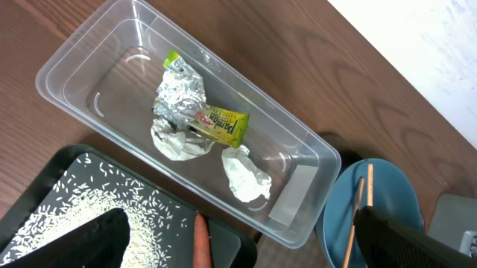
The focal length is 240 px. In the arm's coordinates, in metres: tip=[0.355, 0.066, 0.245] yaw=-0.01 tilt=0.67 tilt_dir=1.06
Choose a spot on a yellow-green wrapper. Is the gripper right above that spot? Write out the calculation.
Yellow-green wrapper: pixel (220, 123)
Going straight down, the gripper lands at: (175, 181)
Error right in the picture ~ 0.056 m
Error up in the picture ~ 0.076 m
Picture right, in the arm's axes = (cos(yaw), sin(yaw)) = (cos(-0.01), sin(-0.01)) = (1.000, -0.010)
Picture up, in the arm's axes = (-sin(yaw), cos(yaw)) = (0.010, 1.000)
Move = error right * picture right + error up * picture up = 0.056 * (1.000, -0.010) + 0.076 * (0.010, 1.000) = (0.057, 0.075) m
New position = tip + move = (0.355, 0.066) + (0.057, 0.075) = (0.412, 0.141) m
Length of the move = sqrt(0.057**2 + 0.075**2) = 0.094 m
Lined up (within 0.02 m)? 0.094 >= 0.02, so no
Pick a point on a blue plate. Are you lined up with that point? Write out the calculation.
Blue plate: pixel (395, 198)
Going straight down, the gripper lands at: (175, 181)
Error right in the picture ~ 0.382 m
Error up in the picture ~ -0.036 m
Picture right, in the arm's axes = (cos(yaw), sin(yaw)) = (cos(-0.01), sin(-0.01)) = (1.000, -0.010)
Picture up, in the arm's axes = (-sin(yaw), cos(yaw)) = (0.010, 1.000)
Move = error right * picture right + error up * picture up = 0.382 * (1.000, -0.010) + (-0.036) * (0.010, 1.000) = (0.382, -0.040) m
New position = tip + move = (0.355, 0.066) + (0.382, -0.040) = (0.737, 0.026) m
Length of the move = sqrt(0.382**2 + (-0.040)**2) = 0.384 m
Lined up (within 0.02 m)? 0.384 >= 0.02, so no
